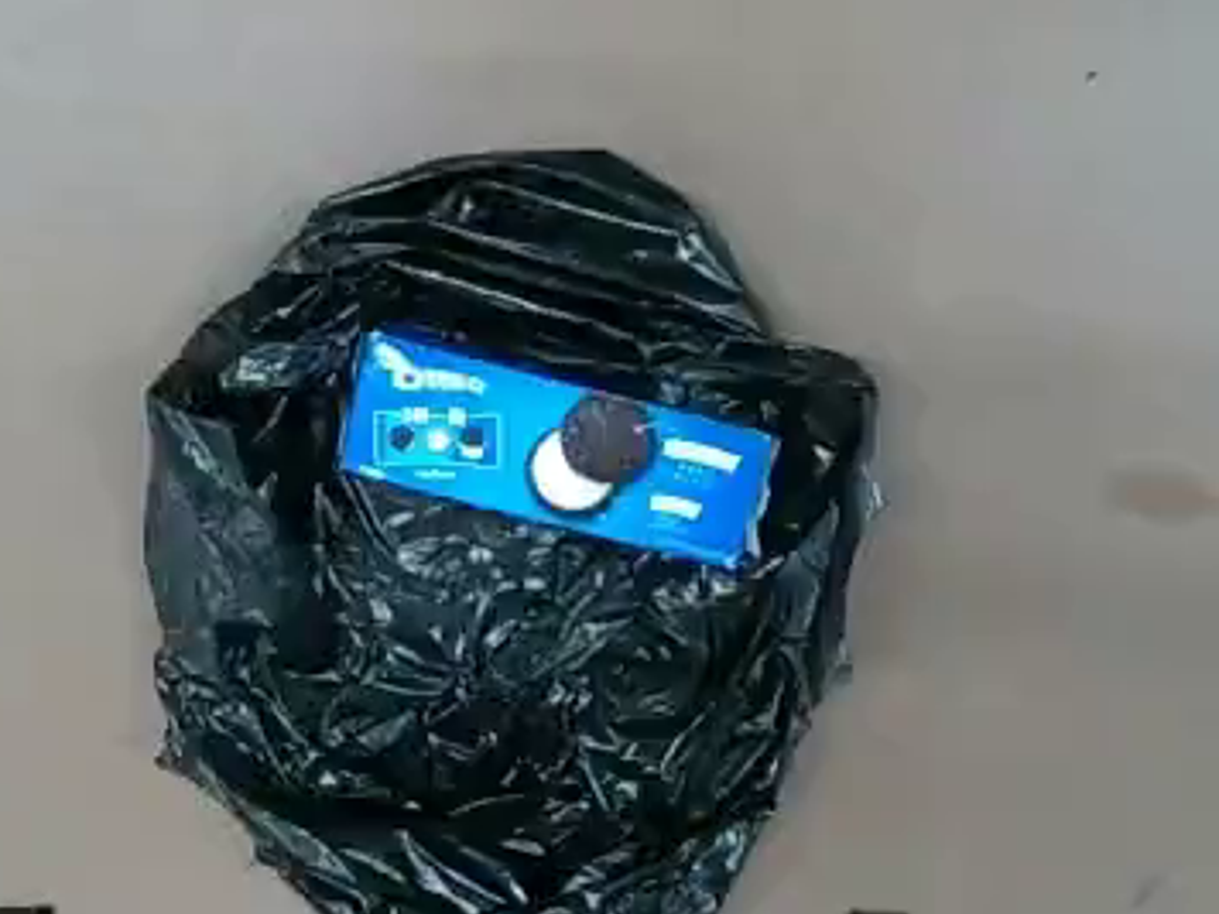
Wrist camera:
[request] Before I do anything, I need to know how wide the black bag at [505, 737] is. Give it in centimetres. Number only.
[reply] 32.7
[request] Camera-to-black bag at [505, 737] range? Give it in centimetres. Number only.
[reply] 64.5
